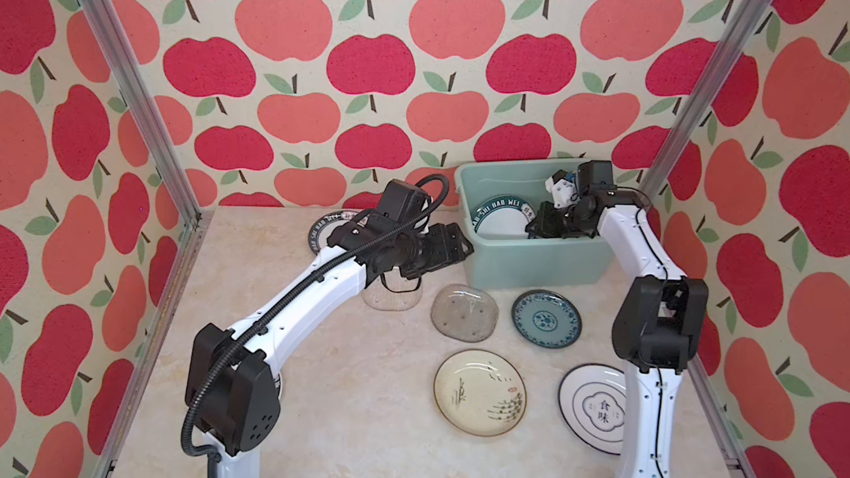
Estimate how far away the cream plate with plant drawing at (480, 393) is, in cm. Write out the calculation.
True size ≈ 18.3 cm
Endpoints: (433, 393), (527, 393)
Size in the image = 527 - 433 = 94 px
Focal length ≈ 460 px
Depth = focal length * true size / size in the image = 460 * 18.3 / 94 = 89.6 cm
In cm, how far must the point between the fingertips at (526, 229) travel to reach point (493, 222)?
8.8
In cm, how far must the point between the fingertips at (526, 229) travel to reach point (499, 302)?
17.6
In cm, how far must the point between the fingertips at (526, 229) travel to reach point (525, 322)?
20.8
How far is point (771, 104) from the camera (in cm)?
85.2
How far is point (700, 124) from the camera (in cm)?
101.4
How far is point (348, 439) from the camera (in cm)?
86.5
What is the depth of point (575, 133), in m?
1.09
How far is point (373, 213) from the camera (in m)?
0.66
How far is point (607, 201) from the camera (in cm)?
77.8
